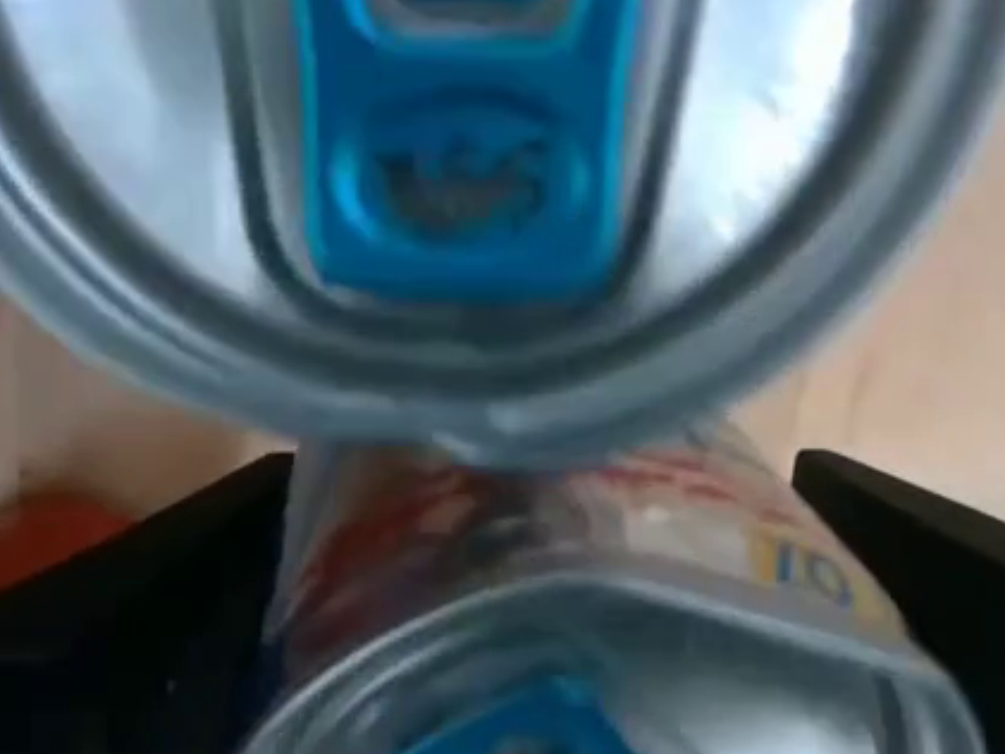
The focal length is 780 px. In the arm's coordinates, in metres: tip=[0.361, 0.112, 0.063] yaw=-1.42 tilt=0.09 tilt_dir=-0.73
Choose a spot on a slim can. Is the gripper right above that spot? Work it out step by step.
Slim can: at (502, 635)
Spot straight below the gripper: (506, 331)
Gap right in the picture ≈ -0.013 m
Gap up in the picture ≈ 0.019 m (measured parallel to the ground, though from here the point appears below the landing spot)
Picture right, in the arm's axes = (cos(yaw), sin(yaw)) = (cos(-1.42), sin(-1.42)) = (0.150, -0.989)
Picture up, in the arm's axes = (-sin(yaw), cos(yaw)) = (0.989, 0.150)
Move = gap right · picture right + gap up · picture up = -0.013 · (0.150, -0.989) + 0.019 · (0.989, 0.150) = (0.017, 0.016) m
Target = tip + move = (0.361, 0.112) + (0.017, 0.016) = (0.378, 0.128) m
Distance to move = √(0.017² + 0.016²) = 0.023 m
Lined up (within 0.02 m)? 0.023 ≥ 0.02, so no
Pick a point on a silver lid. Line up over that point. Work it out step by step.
Silver lid: at (63, 44)
Spot straight below the gripper: (506, 331)
Gap right in the picture ≈ -0.032 m
Gap up in the picture ≈ 0.052 m
Picture right, in the arm's axes = (cos(yaw), sin(yaw)) = (cos(-1.42), sin(-1.42)) = (0.150, -0.989)
Picture up, in the arm's axes = (-sin(yaw), cos(yaw)) = (0.989, 0.150)
Move = gap right · picture right + gap up · picture up = -0.032 · (0.150, -0.989) + 0.052 · (0.989, 0.150) = (0.047, 0.039) m
Target = tip + move = (0.361, 0.112) + (0.047, 0.039) = (0.408, 0.151) m
Distance to move = √(0.047² + 0.039²) = 0.061 m
Lined up to begin with (within 0.02 m)? 0.061 ≥ 0.02, so no
